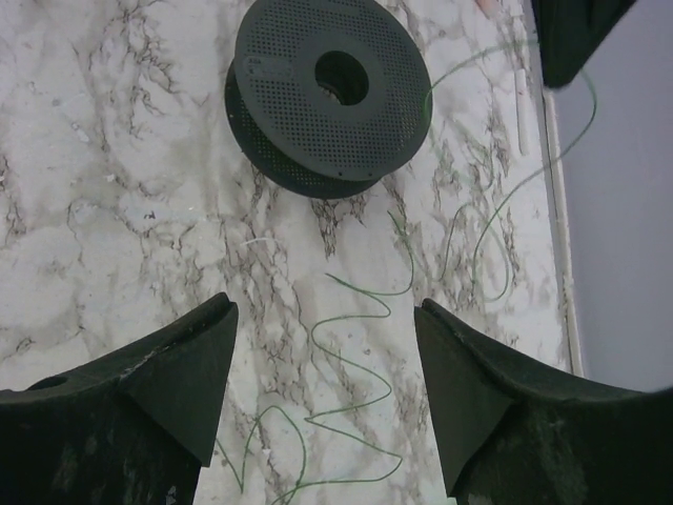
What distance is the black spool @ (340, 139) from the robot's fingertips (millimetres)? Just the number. 257
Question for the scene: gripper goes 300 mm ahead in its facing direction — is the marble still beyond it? Nope.
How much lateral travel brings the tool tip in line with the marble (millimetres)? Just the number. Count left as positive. 171
